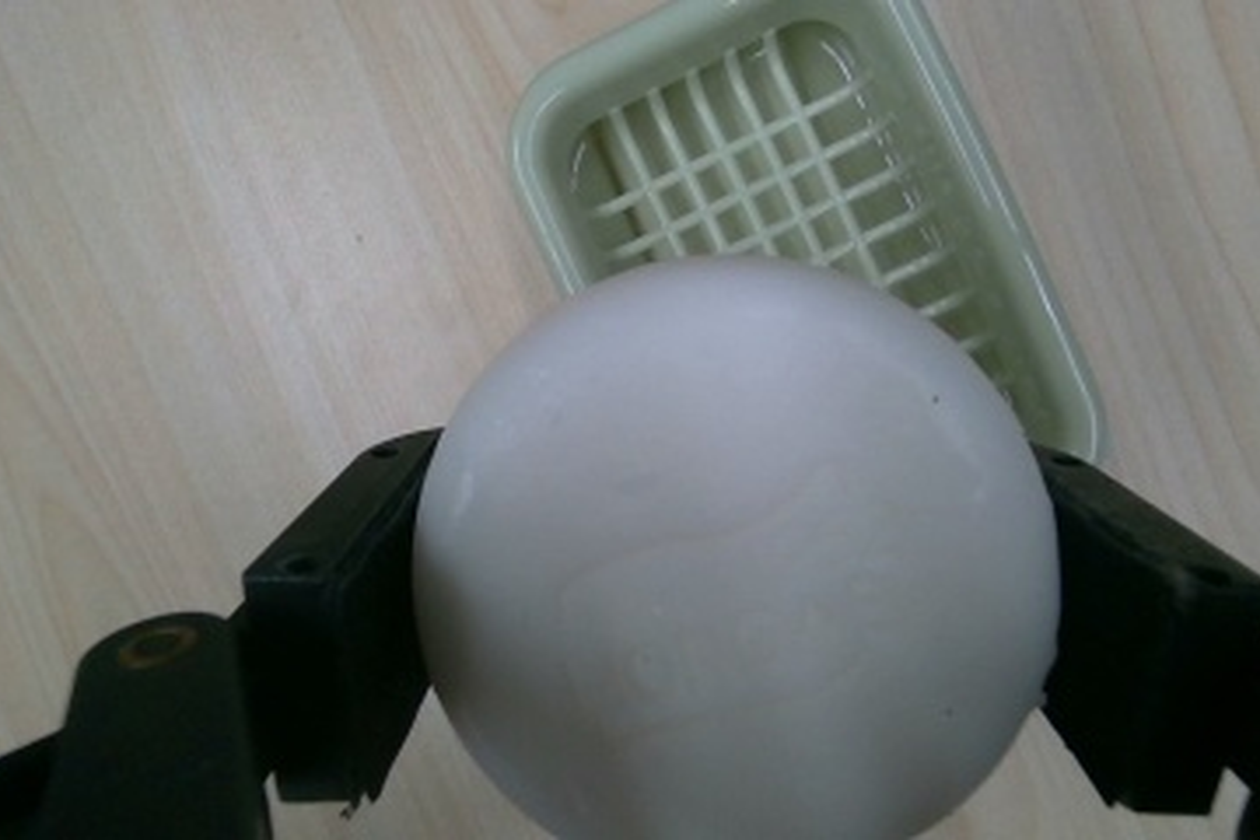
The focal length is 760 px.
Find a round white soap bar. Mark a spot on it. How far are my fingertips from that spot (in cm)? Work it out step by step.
Where the fingertips would meet: pixel (696, 463), depth ~ 11.2 cm
Round white soap bar: pixel (736, 568), depth ~ 6.8 cm
Forward = object depth - fingertip depth = 6.8 - 11.2 = -4.4 cm
Right of the fingertips ~ 0.0 cm
Down from the fingertips ~ 0.7 cm
Distance = sqrt(forward**2 + right**2 + down**2) = sqrt((-4.4)**2 + 0.0**2 + 0.7**2) = 4.5 cm
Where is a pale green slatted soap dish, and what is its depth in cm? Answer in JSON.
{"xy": [754, 127], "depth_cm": 16.1}
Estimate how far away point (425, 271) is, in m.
0.182
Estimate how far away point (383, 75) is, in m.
0.180
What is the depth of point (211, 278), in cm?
18.5
